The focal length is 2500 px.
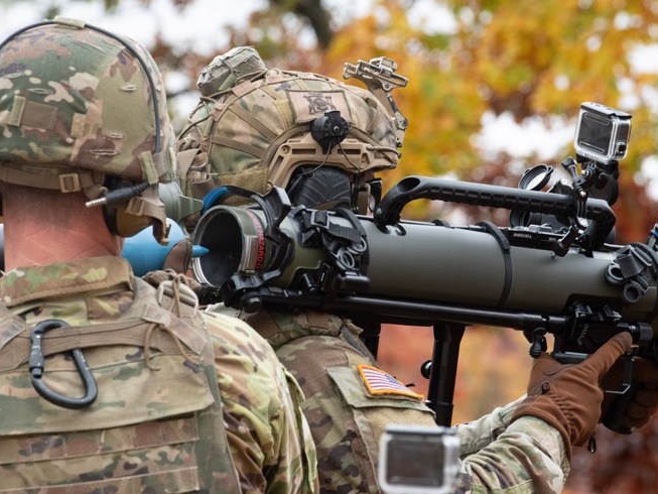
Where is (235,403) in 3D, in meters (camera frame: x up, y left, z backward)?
(-0.33, 0.20, -5.31)

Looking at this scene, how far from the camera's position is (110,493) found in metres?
4.99

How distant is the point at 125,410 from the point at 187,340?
0.27 meters

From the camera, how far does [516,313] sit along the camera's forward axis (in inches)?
278

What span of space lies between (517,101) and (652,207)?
4.31 feet

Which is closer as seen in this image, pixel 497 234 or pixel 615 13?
pixel 497 234

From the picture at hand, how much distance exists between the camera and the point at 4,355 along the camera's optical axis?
16.4 ft

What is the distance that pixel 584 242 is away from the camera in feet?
23.8

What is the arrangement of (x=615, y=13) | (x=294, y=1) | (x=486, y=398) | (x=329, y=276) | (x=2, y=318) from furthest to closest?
(x=486, y=398)
(x=294, y=1)
(x=615, y=13)
(x=329, y=276)
(x=2, y=318)

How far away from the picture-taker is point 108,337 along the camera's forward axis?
16.8 ft

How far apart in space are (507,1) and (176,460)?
13422mm

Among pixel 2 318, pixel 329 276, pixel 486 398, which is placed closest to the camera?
pixel 2 318

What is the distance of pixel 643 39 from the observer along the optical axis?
16.6m

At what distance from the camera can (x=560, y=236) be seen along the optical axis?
7.21 m

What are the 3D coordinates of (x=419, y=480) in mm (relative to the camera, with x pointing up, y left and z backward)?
(-409, -159, -4392)

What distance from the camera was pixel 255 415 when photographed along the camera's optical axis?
210 inches

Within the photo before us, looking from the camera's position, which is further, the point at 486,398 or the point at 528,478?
the point at 486,398

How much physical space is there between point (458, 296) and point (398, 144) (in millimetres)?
1061

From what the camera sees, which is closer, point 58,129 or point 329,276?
point 58,129

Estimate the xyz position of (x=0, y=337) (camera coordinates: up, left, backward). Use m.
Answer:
(-0.18, 0.66, -5.02)

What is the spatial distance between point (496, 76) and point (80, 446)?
12.7m

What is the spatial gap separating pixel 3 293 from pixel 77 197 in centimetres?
29

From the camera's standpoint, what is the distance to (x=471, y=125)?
1753cm
